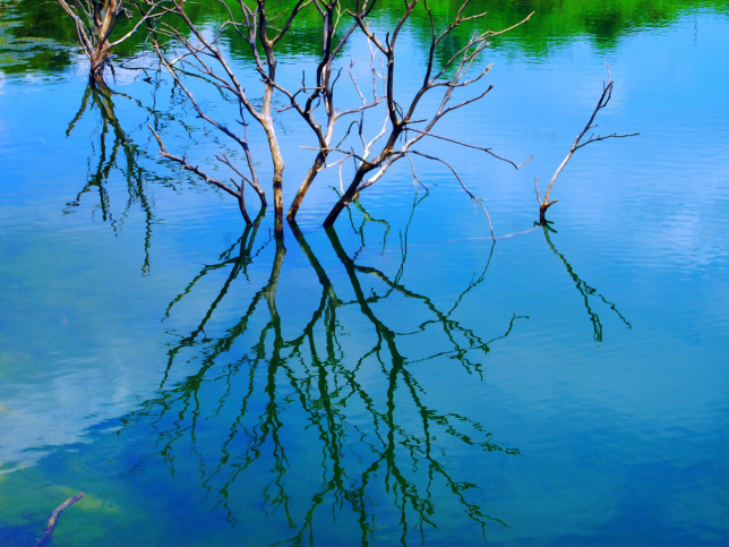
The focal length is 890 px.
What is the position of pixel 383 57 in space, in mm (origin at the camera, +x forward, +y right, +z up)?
(14677, 309, 3574)

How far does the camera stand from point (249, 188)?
10498 mm

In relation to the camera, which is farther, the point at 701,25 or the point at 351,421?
the point at 701,25

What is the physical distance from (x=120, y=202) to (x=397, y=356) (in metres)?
4.43

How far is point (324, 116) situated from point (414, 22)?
6.54 meters

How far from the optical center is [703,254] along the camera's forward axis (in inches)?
343

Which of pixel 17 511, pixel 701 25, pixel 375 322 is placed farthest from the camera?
pixel 701 25

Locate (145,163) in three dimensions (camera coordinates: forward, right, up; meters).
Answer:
(11.48, -2.83, 1.42)

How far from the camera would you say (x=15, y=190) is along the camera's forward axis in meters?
10.1

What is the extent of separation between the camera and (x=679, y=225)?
9.32m

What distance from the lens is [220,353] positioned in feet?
23.8

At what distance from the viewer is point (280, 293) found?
8286 mm

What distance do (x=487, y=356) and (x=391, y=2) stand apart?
13.5 metres

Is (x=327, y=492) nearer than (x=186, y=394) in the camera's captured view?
Yes

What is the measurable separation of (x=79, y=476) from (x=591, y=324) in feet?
14.1

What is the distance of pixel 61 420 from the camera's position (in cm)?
617

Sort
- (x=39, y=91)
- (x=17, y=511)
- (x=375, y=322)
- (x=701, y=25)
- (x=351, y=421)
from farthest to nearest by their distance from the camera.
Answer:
(x=701, y=25) → (x=39, y=91) → (x=375, y=322) → (x=351, y=421) → (x=17, y=511)

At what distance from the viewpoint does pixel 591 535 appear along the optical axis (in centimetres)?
527

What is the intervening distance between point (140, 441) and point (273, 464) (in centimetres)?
93

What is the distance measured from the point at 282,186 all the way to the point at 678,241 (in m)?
4.16

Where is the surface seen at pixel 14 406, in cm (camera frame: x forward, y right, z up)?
(628, -246, -93)

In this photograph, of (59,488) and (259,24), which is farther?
(259,24)

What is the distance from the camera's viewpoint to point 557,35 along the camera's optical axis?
17193 mm
